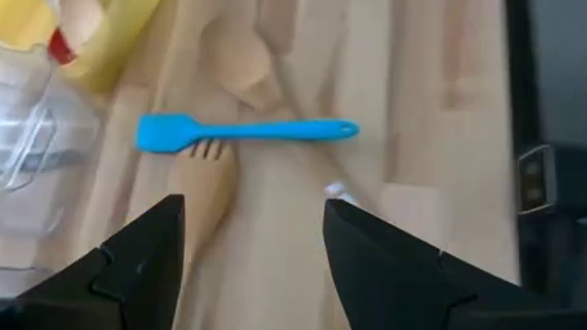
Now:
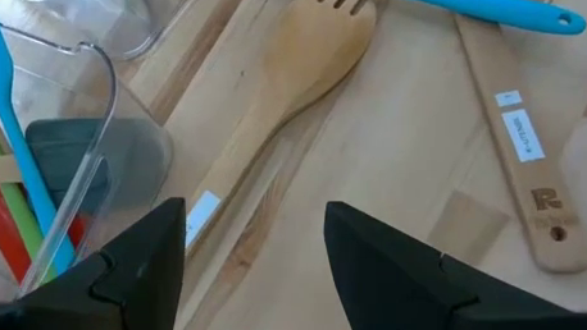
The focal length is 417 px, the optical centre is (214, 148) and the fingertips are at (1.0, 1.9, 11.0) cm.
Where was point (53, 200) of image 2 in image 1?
out of view
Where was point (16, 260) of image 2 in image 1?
out of view
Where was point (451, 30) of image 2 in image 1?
[286, 153]
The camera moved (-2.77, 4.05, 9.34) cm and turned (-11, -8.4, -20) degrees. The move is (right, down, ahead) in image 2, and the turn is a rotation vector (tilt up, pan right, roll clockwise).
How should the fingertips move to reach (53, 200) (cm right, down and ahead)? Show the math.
In image 1: out of view, so can't triangulate
Estimated depth ≈ 25.4 cm
Right of the camera = (x - centre x) * depth / focal length = (53 - 214) * 25.4 / 417 = -9.8 cm
Down from the camera = (y - centre y) * depth / focal length = (200 - 148) * 25.4 / 417 = 3.2 cm
Offset = (right, down, depth) - fingertips = (-9.8, 3.2, 25.4) - (1.0, 1.9, 11.0) = (-10.8, 1.3, 14.4) cm
Would closing now pinch that exact spot? no
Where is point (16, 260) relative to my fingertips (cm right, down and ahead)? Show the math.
In image 1: out of view, so can't triangulate
Estimated depth ≈ 26.8 cm
Right of the camera ≈ -12.9 cm
Down from the camera ≈ 7.3 cm
Offset = (right, down, depth) - fingertips = (-12.9, 7.3, 26.8) - (1.0, 1.9, 11.0) = (-13.9, 5.4, 15.8) cm
Would closing now pinch that exact spot? no
